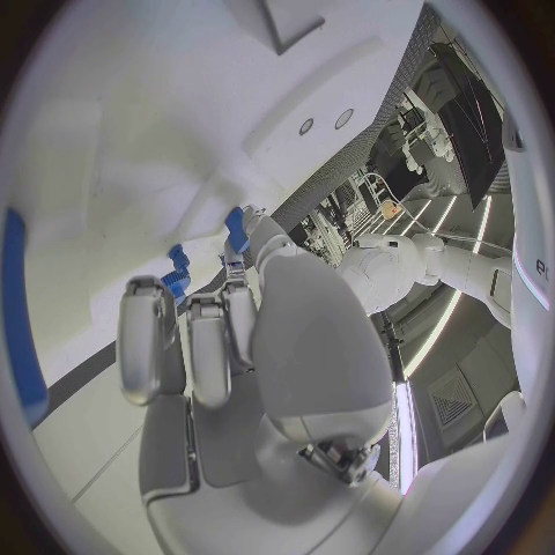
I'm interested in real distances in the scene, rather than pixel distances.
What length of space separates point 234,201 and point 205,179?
46 millimetres

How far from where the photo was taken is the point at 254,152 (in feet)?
0.299

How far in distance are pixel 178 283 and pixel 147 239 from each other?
8.0cm

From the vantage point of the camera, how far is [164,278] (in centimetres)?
14.0

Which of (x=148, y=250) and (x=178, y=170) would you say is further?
(x=148, y=250)

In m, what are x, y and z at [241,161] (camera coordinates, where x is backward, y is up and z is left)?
(-0.091, 0.061, 0.021)

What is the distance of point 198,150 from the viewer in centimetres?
6.2

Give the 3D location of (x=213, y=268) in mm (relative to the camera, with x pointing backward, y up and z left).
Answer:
(-267, 12, 107)

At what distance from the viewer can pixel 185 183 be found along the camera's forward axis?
7.3 cm

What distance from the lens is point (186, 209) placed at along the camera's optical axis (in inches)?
3.61

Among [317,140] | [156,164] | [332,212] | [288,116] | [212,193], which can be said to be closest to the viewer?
[156,164]

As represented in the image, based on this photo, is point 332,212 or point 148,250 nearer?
point 148,250

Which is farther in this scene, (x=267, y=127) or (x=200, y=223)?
(x=200, y=223)

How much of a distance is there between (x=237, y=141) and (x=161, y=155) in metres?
0.043

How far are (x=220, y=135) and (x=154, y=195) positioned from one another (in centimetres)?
4.1

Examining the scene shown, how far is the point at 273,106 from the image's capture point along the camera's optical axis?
0.220 feet

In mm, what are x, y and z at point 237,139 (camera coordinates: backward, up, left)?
(-73, 61, 20)

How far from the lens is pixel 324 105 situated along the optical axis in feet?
0.273

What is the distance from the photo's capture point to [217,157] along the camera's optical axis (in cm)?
7.5

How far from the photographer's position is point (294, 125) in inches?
3.46

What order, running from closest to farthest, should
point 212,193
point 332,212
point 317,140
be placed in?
point 212,193 → point 317,140 → point 332,212

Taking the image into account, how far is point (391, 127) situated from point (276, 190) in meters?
2.317

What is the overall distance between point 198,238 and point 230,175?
63 millimetres
